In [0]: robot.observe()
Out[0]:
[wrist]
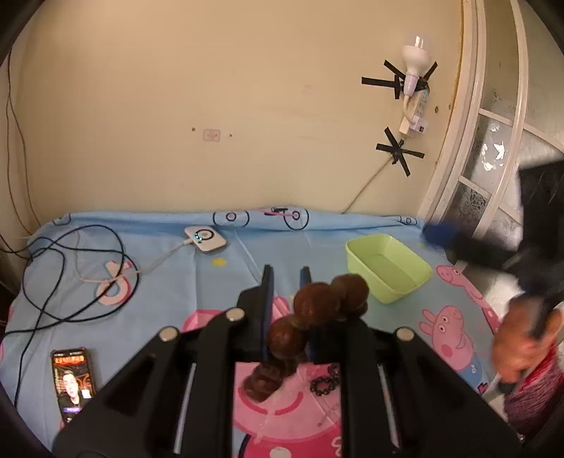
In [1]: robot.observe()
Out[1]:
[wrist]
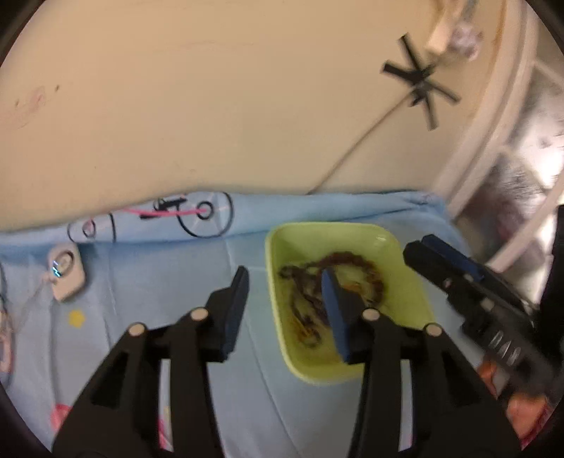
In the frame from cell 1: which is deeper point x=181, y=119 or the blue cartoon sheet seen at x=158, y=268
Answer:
the blue cartoon sheet seen at x=158, y=268
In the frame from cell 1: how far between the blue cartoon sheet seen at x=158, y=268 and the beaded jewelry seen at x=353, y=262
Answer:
10 inches
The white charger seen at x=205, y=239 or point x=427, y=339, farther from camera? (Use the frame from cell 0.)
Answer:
the white charger seen at x=205, y=239
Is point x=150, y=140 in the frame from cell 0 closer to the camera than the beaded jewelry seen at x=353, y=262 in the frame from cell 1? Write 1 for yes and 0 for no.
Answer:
0
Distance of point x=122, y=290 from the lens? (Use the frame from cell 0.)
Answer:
11 inches
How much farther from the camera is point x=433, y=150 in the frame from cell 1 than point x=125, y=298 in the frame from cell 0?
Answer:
4 inches
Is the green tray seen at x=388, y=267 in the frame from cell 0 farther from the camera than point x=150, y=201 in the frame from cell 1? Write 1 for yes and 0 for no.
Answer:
1
